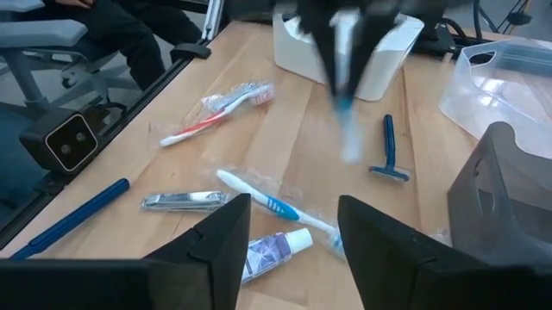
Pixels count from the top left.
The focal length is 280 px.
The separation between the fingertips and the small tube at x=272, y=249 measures 11.9 cm.
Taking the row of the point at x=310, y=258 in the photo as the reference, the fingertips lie above it.
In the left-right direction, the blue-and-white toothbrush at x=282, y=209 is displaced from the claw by 0.3 cm to the left.
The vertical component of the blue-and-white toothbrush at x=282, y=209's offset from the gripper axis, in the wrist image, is 7.7 cm down.
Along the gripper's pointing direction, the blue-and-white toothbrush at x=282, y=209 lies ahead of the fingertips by 12.5 cm.
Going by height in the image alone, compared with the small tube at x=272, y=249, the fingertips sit higher.
